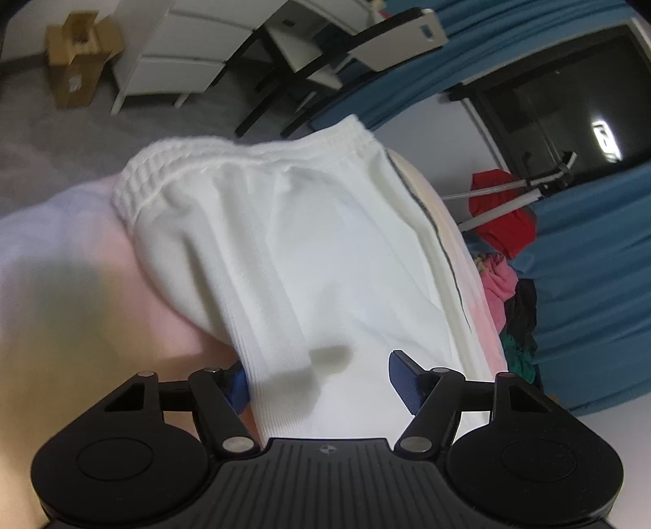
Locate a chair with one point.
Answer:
[338, 61]

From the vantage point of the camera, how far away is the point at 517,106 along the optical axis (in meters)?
1.356

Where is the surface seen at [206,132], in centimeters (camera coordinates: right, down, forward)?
(-51.7, -62.8, 111.3)

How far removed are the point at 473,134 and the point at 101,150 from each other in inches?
72.64

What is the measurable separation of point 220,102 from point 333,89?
55.3cm

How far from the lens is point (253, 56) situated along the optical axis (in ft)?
4.908

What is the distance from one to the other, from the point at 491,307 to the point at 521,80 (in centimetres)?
141.3

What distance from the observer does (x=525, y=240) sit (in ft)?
4.133

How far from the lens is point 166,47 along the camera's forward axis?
636 millimetres

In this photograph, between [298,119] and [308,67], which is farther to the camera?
[298,119]

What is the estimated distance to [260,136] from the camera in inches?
54.04

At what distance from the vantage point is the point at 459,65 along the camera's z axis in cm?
125.7

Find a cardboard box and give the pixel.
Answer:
(77,57)

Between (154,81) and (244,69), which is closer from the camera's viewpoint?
(154,81)

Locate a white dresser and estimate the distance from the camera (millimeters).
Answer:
(175, 53), 687 millimeters

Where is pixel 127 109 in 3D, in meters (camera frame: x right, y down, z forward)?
(-0.763, -0.644, 0.830)

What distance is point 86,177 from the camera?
68.1 centimetres

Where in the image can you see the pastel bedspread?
[73,309]

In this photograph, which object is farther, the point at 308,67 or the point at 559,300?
the point at 559,300

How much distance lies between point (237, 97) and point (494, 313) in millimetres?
1750

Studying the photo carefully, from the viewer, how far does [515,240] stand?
1286 mm
